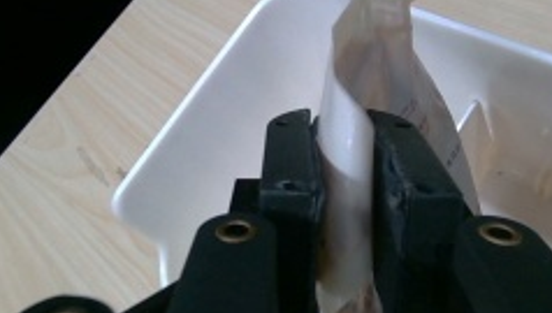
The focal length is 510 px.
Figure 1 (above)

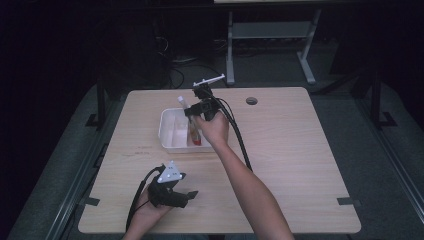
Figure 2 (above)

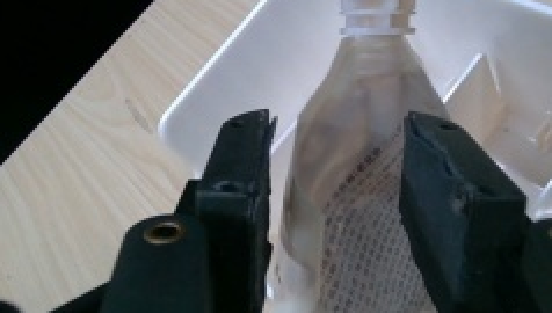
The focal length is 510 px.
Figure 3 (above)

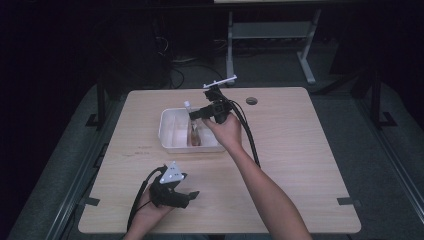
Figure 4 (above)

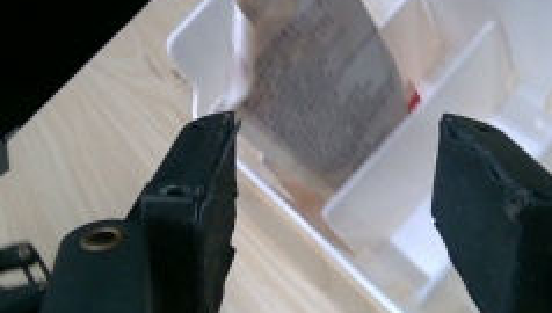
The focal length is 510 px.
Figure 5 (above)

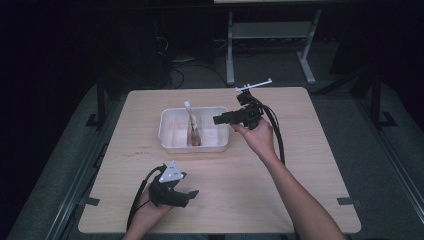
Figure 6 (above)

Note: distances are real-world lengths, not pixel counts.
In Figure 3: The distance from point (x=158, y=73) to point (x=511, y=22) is 27 centimetres.
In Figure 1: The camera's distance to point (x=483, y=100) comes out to 19 centimetres.
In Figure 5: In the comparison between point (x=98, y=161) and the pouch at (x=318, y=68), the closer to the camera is the pouch at (x=318, y=68).
